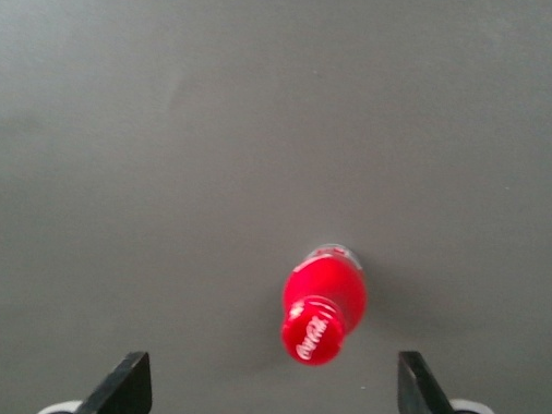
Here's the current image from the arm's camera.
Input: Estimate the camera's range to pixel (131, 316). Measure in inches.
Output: 15.6 inches.
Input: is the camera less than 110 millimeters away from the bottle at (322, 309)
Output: No.
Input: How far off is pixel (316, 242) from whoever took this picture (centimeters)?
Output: 37.1 centimeters.
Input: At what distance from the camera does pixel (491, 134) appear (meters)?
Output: 0.348 meters.
